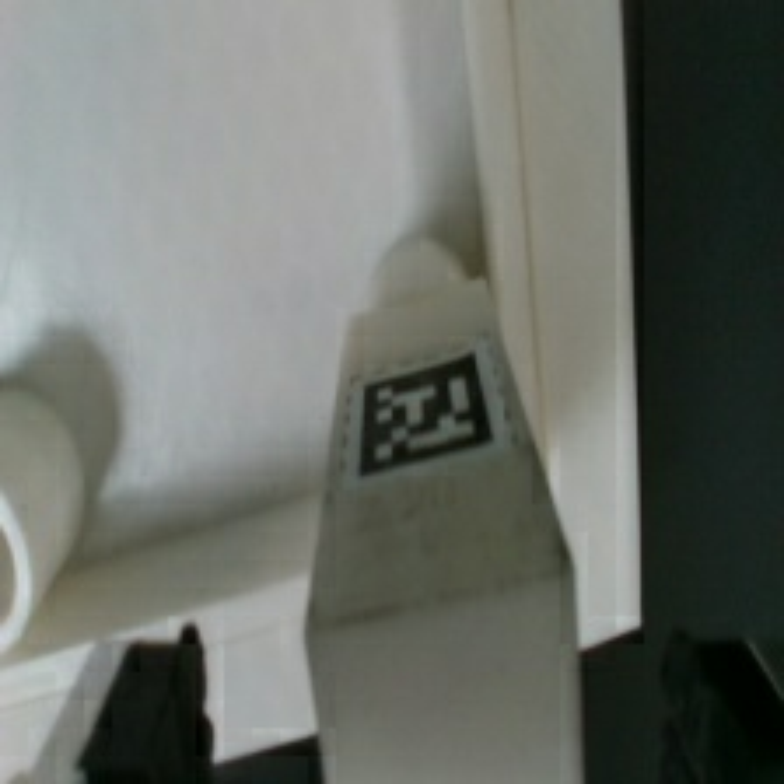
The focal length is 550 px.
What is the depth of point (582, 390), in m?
0.125
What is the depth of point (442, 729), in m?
0.063
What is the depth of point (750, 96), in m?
0.137
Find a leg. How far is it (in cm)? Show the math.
Location: (439, 526)
Endpoints: (323, 512), (554, 512)
Size in pixels = 554 − 323 = 231 px
Actual size ≈ 3.0 cm
Depth = focal length × actual size / size in pixels = 550 × 3.0 / 231 = 7.1 cm
